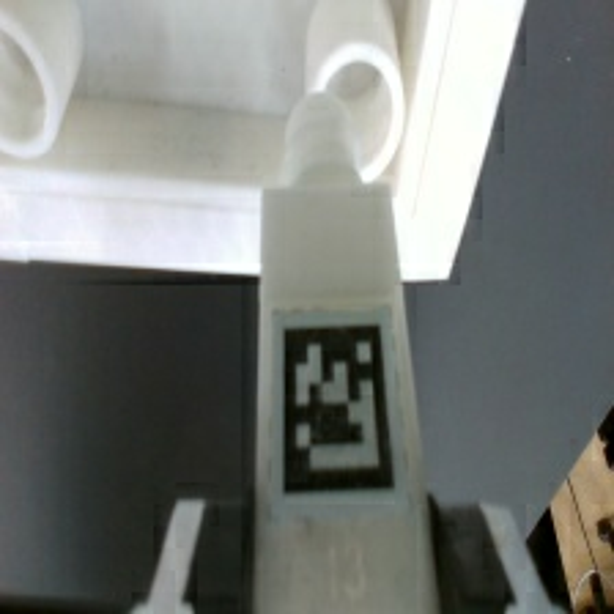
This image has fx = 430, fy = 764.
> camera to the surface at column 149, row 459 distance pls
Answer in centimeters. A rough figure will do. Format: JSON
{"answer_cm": 30}
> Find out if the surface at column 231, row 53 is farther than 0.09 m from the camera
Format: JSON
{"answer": true}
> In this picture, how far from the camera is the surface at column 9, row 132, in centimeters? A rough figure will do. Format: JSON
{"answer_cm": 15}
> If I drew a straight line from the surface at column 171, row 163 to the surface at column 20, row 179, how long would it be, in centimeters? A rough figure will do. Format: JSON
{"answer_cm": 5}
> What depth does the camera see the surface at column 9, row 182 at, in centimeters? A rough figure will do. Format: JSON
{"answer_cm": 16}
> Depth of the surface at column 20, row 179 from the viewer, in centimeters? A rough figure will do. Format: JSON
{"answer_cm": 16}
